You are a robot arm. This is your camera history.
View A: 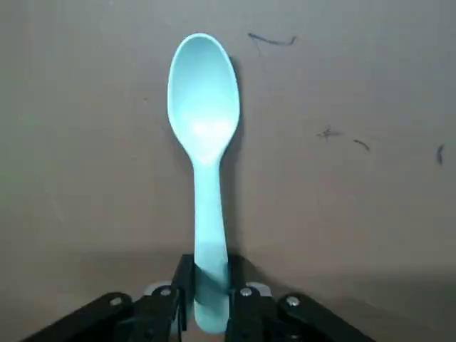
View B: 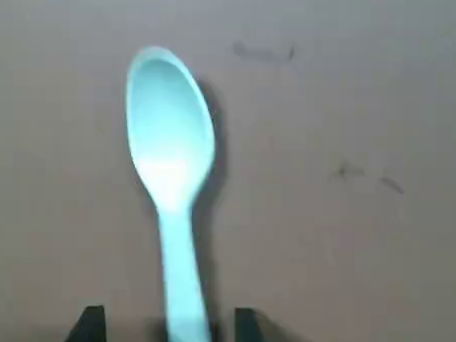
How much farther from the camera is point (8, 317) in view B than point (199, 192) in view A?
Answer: 65 mm
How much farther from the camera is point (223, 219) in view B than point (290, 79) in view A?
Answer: 31 mm
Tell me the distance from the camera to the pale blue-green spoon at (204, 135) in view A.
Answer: 132 mm
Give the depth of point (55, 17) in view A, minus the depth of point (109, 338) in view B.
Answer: -26 mm
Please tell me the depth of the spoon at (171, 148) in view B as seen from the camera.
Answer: 138 mm
